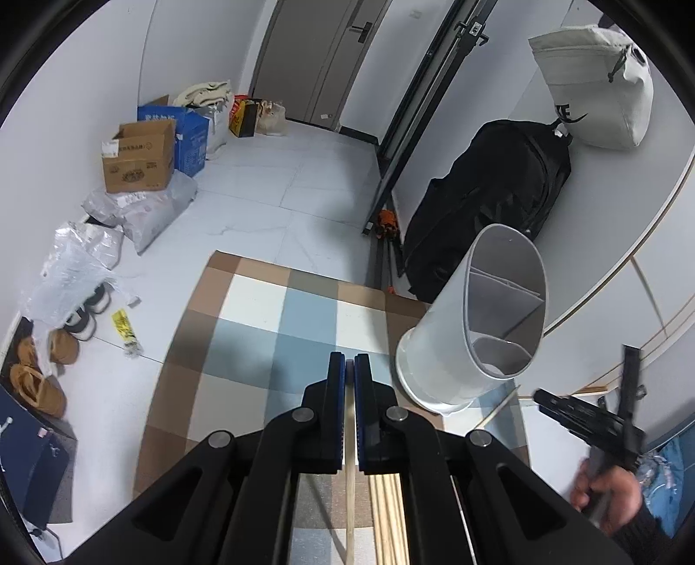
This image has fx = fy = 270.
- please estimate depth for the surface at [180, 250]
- I'd estimate 772 millimetres.
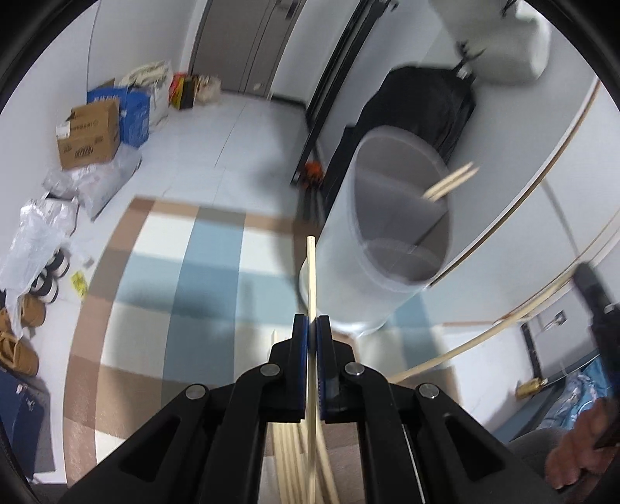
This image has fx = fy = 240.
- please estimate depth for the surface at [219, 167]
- I'd estimate 1005 millimetres.
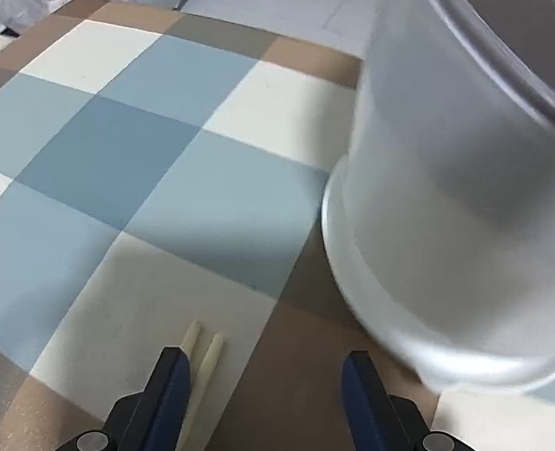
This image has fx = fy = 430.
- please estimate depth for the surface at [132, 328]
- I'd estimate 130 millimetres.
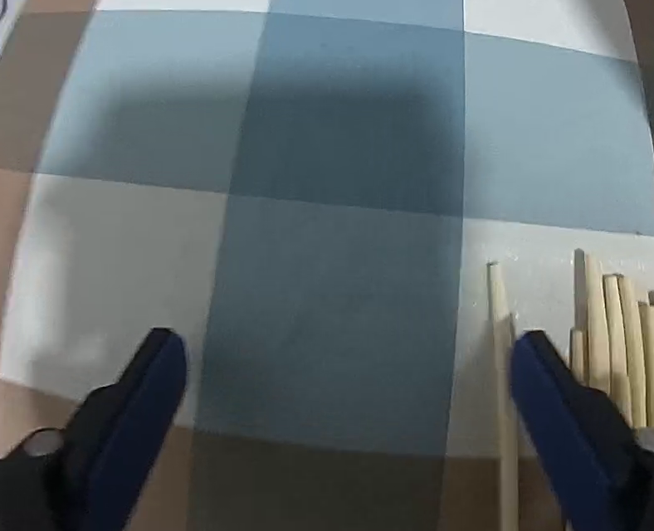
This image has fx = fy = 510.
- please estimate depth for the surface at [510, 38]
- I'd estimate 143 millimetres.
